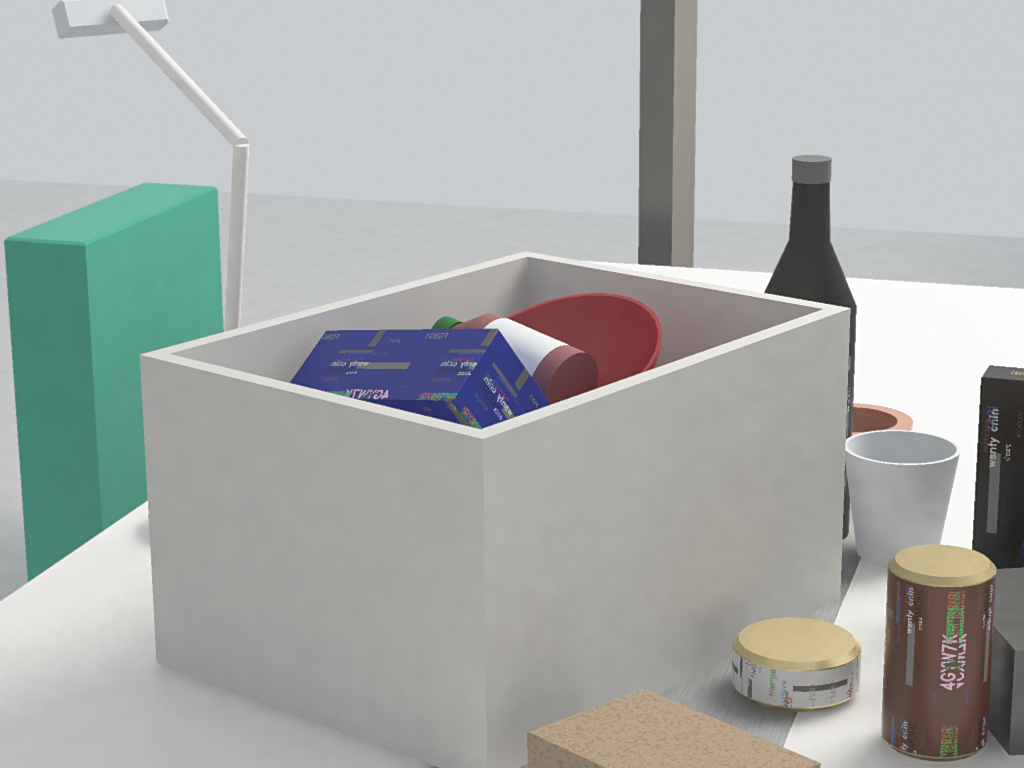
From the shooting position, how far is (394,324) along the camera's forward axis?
1668 mm

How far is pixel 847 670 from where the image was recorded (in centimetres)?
147.4

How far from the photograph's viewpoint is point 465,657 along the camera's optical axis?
1.362m

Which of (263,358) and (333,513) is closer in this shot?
(333,513)

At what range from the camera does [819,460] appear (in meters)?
1.610

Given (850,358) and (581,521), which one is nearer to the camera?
(581,521)

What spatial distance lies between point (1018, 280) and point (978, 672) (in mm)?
4275

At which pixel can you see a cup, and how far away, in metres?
(899, 489), 1.702 metres

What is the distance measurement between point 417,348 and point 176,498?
0.620 ft

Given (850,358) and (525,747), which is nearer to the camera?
(525,747)

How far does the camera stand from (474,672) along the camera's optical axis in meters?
1.359

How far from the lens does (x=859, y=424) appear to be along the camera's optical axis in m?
1.977

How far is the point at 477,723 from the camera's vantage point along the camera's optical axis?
4.485ft

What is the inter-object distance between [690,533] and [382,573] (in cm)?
22.5

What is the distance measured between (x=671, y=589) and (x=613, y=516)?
9.3cm

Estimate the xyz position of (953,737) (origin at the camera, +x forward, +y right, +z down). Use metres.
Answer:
(1.395, 0.272, 0.218)

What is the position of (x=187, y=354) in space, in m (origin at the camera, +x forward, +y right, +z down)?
(1.514, -0.217, -0.020)

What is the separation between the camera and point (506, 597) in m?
1.356
